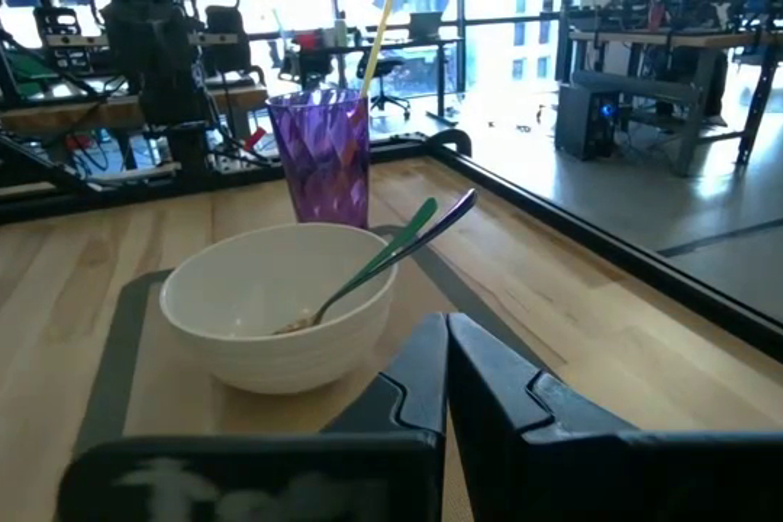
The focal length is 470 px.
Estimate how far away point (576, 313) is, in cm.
37.5
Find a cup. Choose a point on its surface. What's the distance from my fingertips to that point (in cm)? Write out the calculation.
Where the fingertips would meet: pixel (454, 336), depth ~ 10.9 cm
Cup: pixel (319, 118), depth ~ 38.4 cm
Forward = object depth - fingertip depth = 38.4 - 10.9 = 27.5 cm
Right of the fingertips ~ -8.3 cm
Down from the fingertips ~ -13.1 cm
Distance = sqrt(forward**2 + right**2 + down**2) = sqrt(27.5**2 + (-8.3)**2 + (-13.1)**2) = 31.6 cm
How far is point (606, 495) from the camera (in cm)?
3.9
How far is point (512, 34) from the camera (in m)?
4.488
